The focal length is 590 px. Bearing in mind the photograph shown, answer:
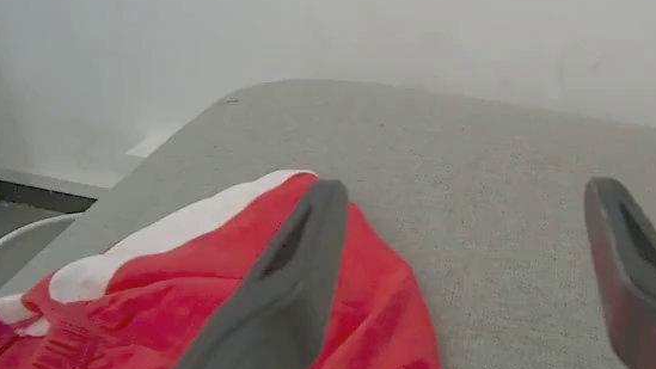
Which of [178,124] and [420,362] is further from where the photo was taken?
[178,124]

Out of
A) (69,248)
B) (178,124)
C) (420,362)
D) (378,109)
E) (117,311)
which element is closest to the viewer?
(420,362)

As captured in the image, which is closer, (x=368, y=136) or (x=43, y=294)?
(x=43, y=294)

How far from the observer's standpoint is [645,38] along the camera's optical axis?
524mm

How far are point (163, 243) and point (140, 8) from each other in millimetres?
483

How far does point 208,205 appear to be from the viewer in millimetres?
352

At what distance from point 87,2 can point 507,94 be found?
504mm

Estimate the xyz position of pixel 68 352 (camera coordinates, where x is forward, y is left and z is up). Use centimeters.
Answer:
(26.4, 9.6, -6.3)

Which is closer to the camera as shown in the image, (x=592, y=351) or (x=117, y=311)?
(x=592, y=351)

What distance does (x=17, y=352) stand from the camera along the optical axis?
31.2 centimetres

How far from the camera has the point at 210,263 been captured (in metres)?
0.305

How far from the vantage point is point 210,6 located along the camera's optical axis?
2.293ft

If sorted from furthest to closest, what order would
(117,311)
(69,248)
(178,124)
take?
(178,124)
(69,248)
(117,311)

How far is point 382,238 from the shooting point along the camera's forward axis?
0.336 meters

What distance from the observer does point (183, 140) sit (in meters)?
0.483

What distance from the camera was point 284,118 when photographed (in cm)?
48.2

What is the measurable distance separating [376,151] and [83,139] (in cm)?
61.8

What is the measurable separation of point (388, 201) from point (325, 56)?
0.356 m

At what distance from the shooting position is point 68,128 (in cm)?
91.1

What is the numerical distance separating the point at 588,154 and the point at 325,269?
35.1cm

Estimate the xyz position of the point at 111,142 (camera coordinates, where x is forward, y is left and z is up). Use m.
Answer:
(0.900, 0.286, 0.061)

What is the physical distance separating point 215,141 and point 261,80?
0.938ft

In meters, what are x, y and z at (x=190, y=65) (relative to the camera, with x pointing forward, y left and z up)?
(0.763, 0.162, 0.145)
